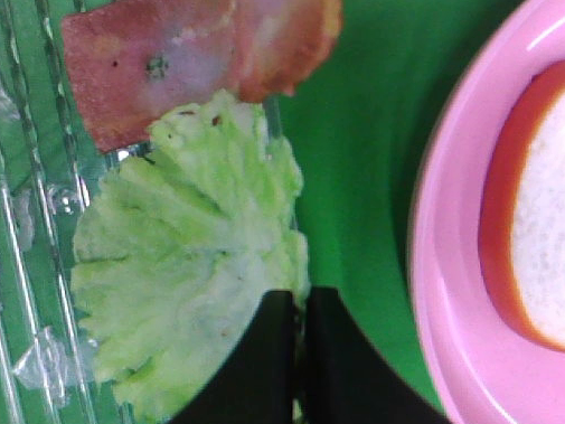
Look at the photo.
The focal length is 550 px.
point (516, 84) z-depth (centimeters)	17.7
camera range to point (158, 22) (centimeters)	16.7
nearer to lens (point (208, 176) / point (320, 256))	point (208, 176)
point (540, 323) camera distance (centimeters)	17.7
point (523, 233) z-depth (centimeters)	17.1
